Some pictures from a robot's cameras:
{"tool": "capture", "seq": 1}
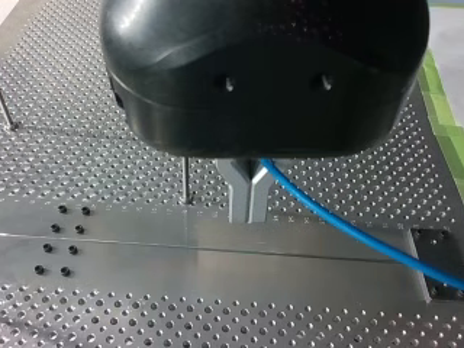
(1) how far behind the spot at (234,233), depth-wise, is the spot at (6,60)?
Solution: Around 23 centimetres.
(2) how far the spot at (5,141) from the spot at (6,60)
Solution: Around 22 centimetres.
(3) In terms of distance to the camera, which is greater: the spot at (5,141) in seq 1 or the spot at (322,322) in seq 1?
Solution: The spot at (5,141) in seq 1.
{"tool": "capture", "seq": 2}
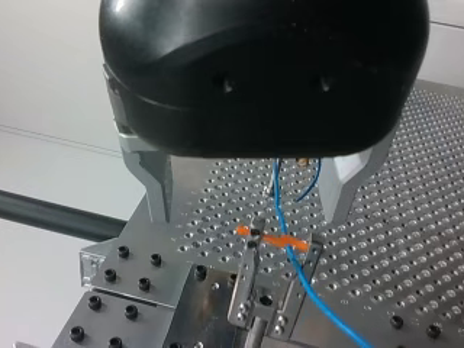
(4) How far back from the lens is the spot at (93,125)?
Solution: Around 168 centimetres.
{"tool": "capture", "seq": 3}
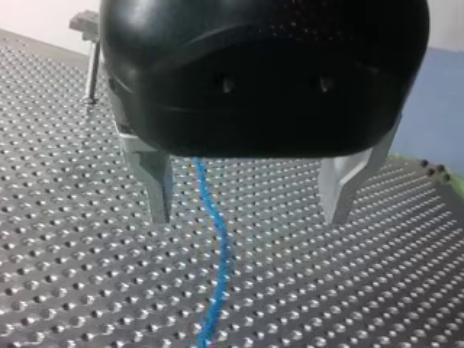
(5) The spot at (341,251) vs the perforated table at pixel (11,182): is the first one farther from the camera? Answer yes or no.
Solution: Yes.
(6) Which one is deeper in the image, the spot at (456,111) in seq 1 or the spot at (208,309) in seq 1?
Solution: The spot at (456,111) in seq 1.
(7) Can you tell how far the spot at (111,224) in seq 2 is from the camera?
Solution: Around 46 centimetres.
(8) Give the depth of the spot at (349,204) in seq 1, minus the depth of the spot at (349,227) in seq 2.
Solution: 12 centimetres.
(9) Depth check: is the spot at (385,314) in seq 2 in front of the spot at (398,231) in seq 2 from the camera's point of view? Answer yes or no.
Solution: Yes.
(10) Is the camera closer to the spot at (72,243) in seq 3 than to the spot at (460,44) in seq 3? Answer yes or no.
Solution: Yes.
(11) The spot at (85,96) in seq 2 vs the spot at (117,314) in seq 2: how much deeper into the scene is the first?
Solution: Around 128 centimetres.
